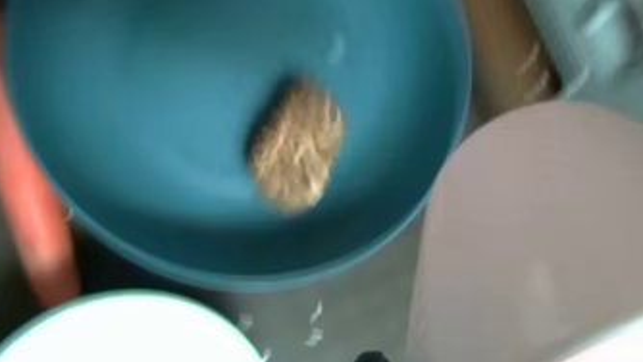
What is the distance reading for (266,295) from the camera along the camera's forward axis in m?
0.322

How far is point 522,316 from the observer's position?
2.63 inches

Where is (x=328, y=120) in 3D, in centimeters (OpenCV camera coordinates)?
(0.4, -3.0, 31.0)

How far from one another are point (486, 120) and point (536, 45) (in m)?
0.064

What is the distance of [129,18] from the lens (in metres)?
0.309

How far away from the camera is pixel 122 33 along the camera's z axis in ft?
1.009

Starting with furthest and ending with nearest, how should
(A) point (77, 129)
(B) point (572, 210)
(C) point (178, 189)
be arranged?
(C) point (178, 189) → (A) point (77, 129) → (B) point (572, 210)

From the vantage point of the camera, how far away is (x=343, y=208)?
1.047ft

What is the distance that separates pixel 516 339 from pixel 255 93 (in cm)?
27.3

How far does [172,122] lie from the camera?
313mm

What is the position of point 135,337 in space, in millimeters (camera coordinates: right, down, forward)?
(-75, 64, 272)

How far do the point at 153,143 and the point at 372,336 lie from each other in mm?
149

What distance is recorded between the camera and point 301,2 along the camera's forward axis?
1.091ft

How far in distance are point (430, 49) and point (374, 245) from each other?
10.7 cm

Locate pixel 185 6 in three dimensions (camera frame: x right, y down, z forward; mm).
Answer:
(-66, -86, 317)

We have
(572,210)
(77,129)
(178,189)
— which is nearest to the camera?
(572,210)

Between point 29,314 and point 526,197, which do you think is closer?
point 526,197

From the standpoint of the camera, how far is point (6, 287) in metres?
0.293

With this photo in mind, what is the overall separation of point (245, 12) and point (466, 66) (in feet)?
0.381

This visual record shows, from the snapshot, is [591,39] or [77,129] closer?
[77,129]

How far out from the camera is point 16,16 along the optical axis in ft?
0.851

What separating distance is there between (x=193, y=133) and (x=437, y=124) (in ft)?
0.396
